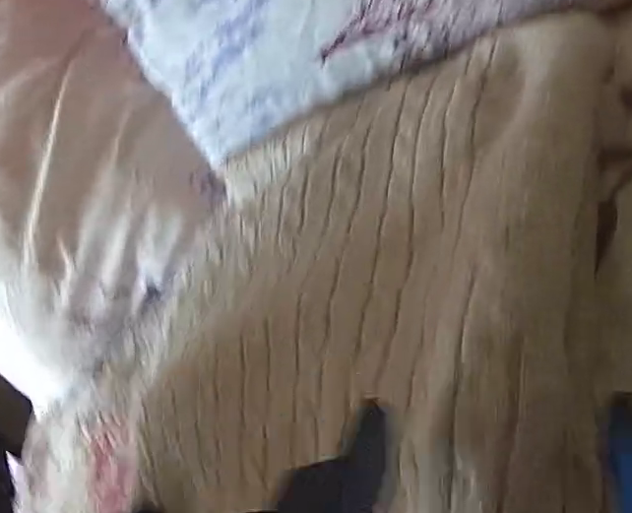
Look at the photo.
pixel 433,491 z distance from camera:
13.6 cm.
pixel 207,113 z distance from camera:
35.6 cm.
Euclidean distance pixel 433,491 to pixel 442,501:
0.4 cm.
